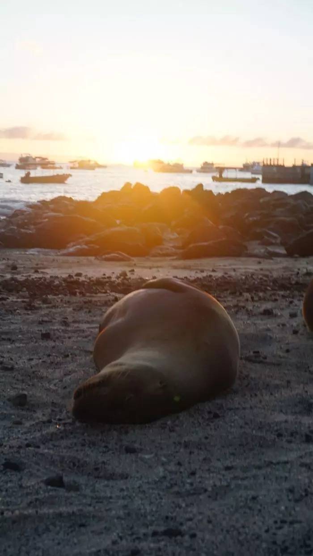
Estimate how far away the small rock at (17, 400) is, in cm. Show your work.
Edges: (9, 398), (27, 398)
Physical span ≈ 11.4 cm
Span in pixels = 27 − 9 = 18 px
Focal length ≈ 670 px
Depth = focal length × physical span ÷ span in pixels = 670 × 11.4 ÷ 18 = 424.3 cm
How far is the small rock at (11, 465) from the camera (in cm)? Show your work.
Edges: (2, 464), (23, 467)
Physical span ≈ 10.1 cm
Span in pixels = √((23 − 2)² + (467 − 464)²) = 21 px
Depth = focal length × physical span ÷ span in pixels = 670 × 10.1 ÷ 21 = 322.2 cm
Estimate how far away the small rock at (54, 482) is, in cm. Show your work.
Edges: (43, 481), (64, 481)
Physical span ≈ 9.2 cm
Span in pixels = 64 − 43 = 21 px
Depth = focal length × physical span ÷ span in pixels = 670 × 9.2 ÷ 21 = 293.5 cm
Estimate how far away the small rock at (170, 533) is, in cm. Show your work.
Edges: (161, 533), (183, 532)
Physical span ≈ 8.6 cm
Span in pixels = √((183 − 161)² + (533 − 532)²) = 22 px
Depth = focal length × physical span ÷ span in pixels = 670 × 8.6 ÷ 22 = 261.9 cm
